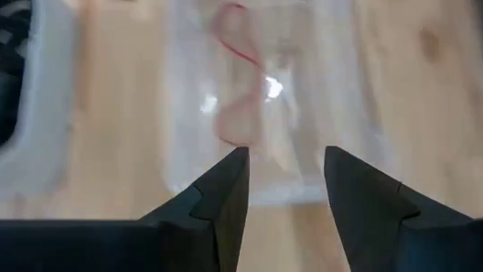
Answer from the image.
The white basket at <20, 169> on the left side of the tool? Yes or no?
Yes
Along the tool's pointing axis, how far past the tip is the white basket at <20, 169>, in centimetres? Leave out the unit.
8.1
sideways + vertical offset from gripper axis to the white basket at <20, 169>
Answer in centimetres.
18.1 left and 5.4 down
